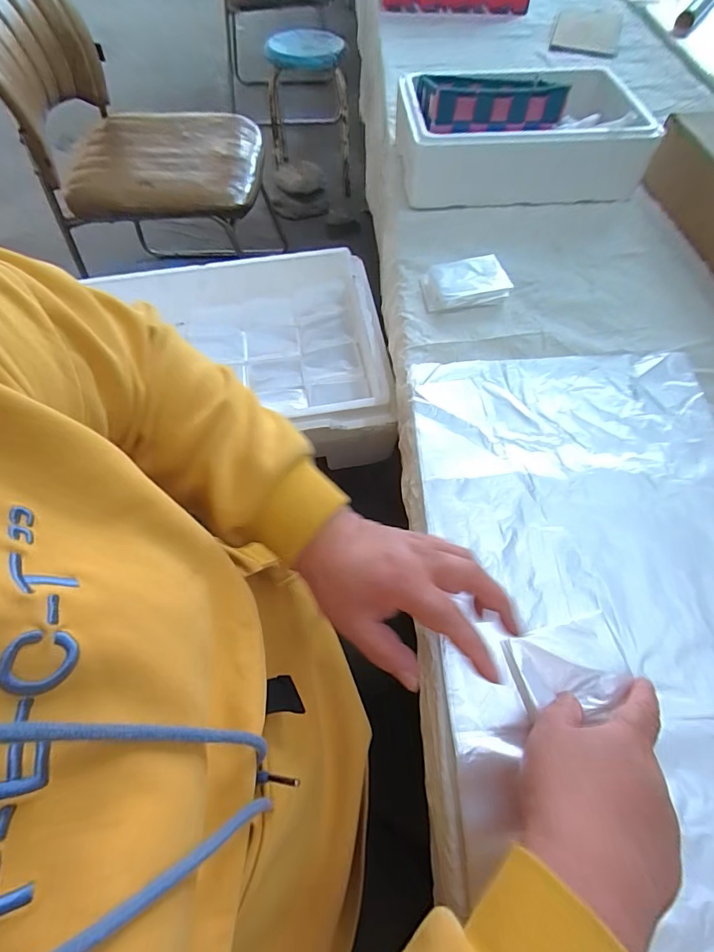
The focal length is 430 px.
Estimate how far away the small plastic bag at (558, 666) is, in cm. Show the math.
Opposite edges: (516, 690), (624, 657)
True size ~ 8.5 cm
Size in the image = sqrt((624 - 516)**2 + (690 - 657)**2) = 113 px
Distance = focal length * true size / size in the image = 430 * 8.5 / 113 = 32.3 cm
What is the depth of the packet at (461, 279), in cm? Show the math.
Opposite edges: (422, 292), (508, 275)
True size ~ 10.6 cm
Size in the image = sqrt((508 - 422)**2 + (292 - 275)**2) = 88 px
Distance = focal length * true size / size in the image = 430 * 10.6 / 88 = 51.8 cm
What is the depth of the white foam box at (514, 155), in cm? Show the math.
Opposite edges: (395, 143), (663, 133)
True size ~ 36.3 cm
Size in the image = sqrt((663 - 395)**2 + (143 - 133)**2) = 268 px
Distance = focal length * true size / size in the image = 430 * 36.3 / 268 = 58.2 cm
